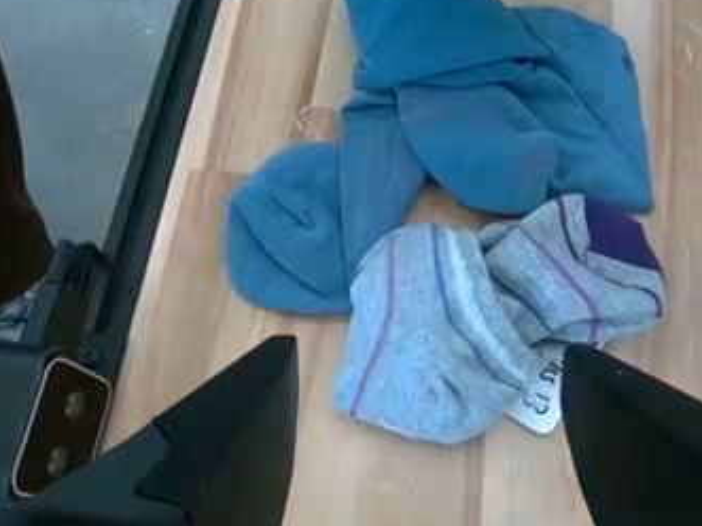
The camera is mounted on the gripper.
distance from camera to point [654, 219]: 0.28m.
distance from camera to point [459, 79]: 0.28m.
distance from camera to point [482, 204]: 0.27m.
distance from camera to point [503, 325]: 0.23m.
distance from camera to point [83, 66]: 1.21m.
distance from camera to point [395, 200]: 0.27m.
